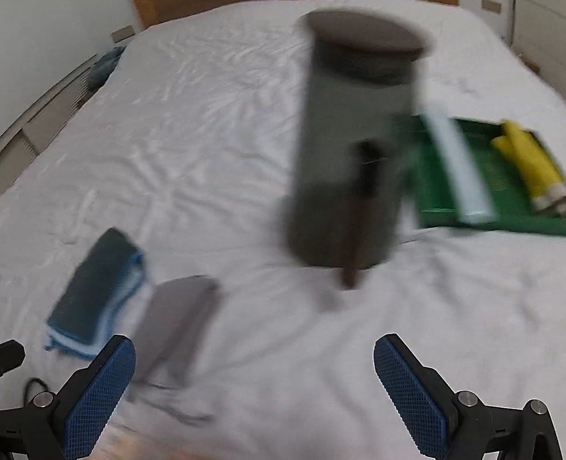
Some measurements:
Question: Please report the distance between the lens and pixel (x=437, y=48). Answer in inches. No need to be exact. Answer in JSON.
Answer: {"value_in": 24}

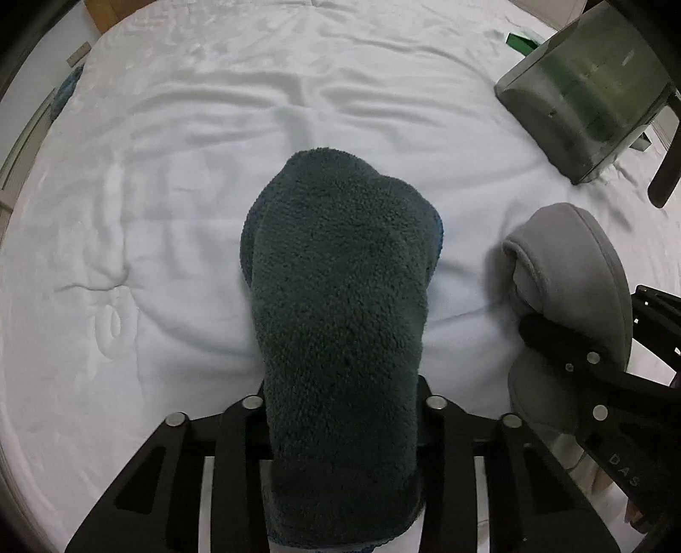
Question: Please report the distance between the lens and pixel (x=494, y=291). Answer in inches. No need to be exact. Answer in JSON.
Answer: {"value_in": 4}

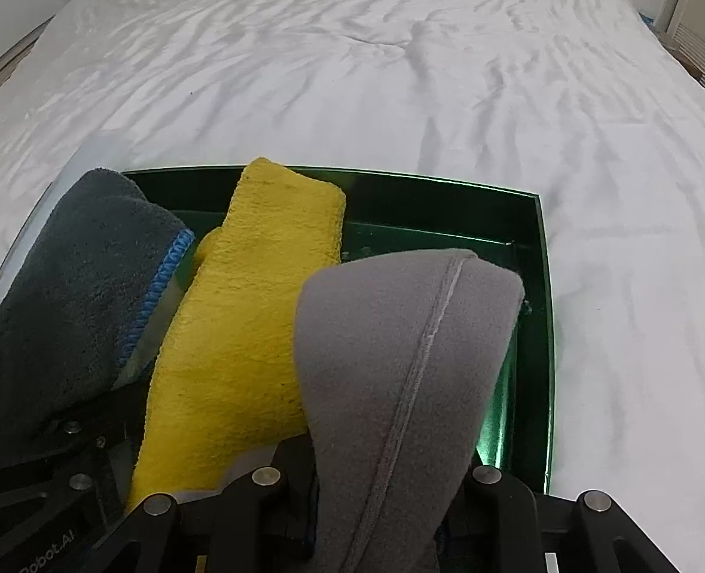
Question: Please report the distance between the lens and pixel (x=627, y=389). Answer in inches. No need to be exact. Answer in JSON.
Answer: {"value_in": 4}

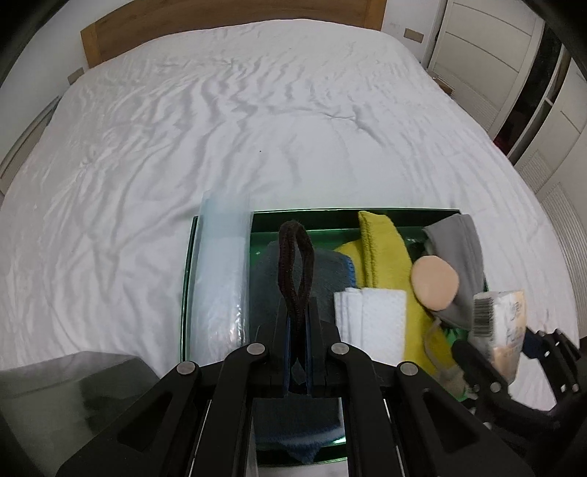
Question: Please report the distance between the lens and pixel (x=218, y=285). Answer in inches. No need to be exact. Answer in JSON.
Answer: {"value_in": 5}

